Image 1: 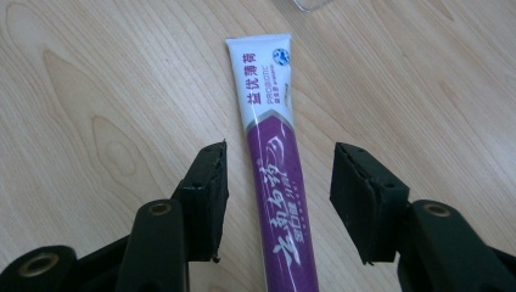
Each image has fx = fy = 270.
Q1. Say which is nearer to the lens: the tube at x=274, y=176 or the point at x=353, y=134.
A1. The tube at x=274, y=176

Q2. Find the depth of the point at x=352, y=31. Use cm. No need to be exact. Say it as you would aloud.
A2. Twenty-one centimetres

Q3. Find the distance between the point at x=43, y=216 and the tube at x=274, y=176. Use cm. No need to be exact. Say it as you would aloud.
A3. Thirteen centimetres

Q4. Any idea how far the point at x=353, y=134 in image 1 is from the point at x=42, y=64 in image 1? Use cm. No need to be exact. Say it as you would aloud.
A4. Twenty-one centimetres

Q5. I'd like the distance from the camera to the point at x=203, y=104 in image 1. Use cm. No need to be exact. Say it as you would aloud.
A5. Eighteen centimetres

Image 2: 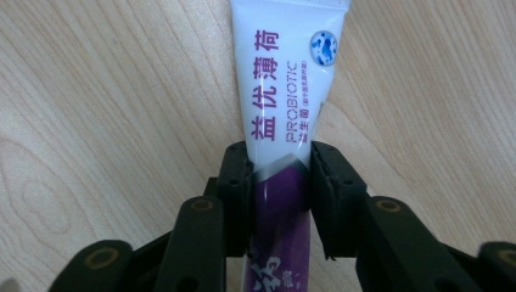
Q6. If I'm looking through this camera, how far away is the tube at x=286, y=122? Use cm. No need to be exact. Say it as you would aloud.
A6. Eight centimetres

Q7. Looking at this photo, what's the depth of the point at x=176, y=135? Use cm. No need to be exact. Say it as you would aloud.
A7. Eleven centimetres

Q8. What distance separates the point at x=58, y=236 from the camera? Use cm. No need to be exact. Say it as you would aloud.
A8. Eleven centimetres

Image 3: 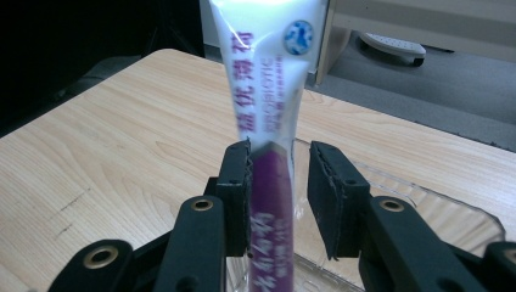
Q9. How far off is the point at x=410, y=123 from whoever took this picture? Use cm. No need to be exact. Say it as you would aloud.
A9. Thirty-three centimetres

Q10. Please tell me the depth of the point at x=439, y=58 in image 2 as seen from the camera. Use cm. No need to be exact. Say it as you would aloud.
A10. Twelve centimetres

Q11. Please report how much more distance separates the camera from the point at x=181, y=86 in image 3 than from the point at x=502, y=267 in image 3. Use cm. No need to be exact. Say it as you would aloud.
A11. Thirty-three centimetres

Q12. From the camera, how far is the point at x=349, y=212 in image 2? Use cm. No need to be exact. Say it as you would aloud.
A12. Seven centimetres

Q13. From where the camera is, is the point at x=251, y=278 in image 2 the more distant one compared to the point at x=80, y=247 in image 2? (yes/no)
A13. No

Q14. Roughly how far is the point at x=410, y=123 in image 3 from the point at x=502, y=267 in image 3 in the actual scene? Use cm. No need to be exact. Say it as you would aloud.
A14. Thirty-one centimetres

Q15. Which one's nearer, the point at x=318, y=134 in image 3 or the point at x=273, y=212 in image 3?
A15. The point at x=273, y=212 in image 3

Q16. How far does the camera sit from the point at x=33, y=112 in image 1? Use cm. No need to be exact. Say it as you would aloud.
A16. Sixteen centimetres

